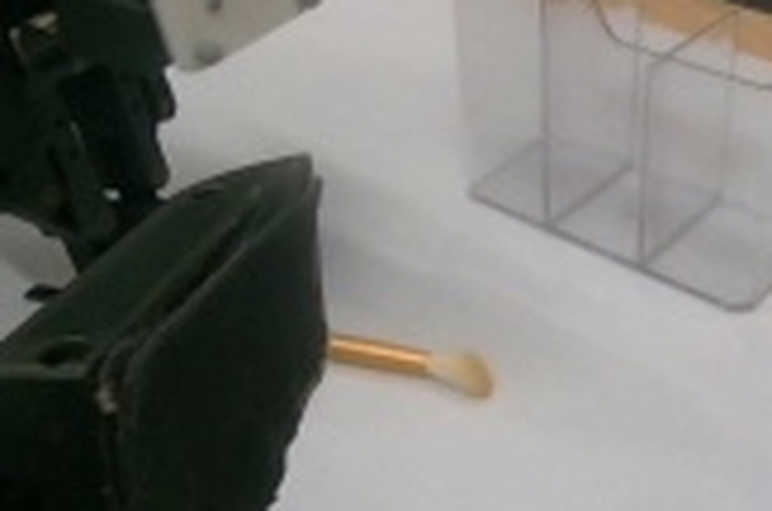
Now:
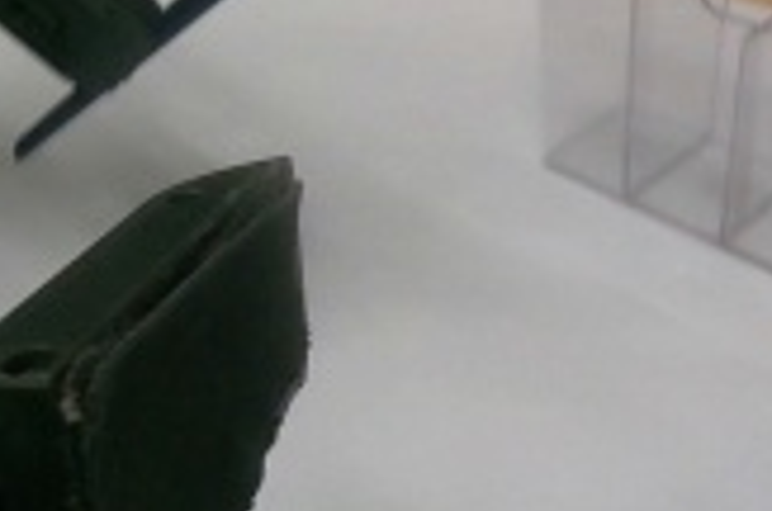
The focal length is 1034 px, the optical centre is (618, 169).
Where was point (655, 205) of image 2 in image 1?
[576, 232]
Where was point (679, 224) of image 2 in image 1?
[600, 251]
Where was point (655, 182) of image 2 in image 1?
[576, 209]
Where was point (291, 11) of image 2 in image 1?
hidden
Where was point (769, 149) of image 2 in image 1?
[681, 173]
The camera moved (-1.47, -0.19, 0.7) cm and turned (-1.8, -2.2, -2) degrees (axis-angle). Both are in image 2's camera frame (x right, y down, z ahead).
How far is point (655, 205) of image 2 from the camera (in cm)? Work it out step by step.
Same point in image 1: (576, 232)
Lens distortion: small
Corrected for the turn = (576, 232) rotated by (1.8, 2.2, 2) degrees = (614, 199)
Shift in x = 614 - 655 = -41 px
Pixels from centre = 614 - 618 = -4 px
Depth = (focal length * move right - pixels from centre * move ahead) / shift = (1034 * (-1.47) - (-4) * 0.7) / (-41) = (-1519.98 - (-2.8)) / (-41) = -1517.18 / (-41) = 37.0 cm
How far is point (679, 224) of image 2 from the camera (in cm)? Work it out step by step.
Same point in image 1: (600, 251)
Lens distortion: small
Corrected for the turn = (600, 251) rotated by (1.8, 2.2, 2) degrees = (637, 218)
Shift in x = 637 - 679 = -42 px
Pixels from centre = 637 - 618 = 19 px
Depth = (focal length * move right - pixels from centre * move ahead) / shift = (1034 * (-1.47) - 19 * 0.7) / (-42) = (-1519.98 - 13.3) / (-42) = -1533.28 / (-42) = 36.5 cm
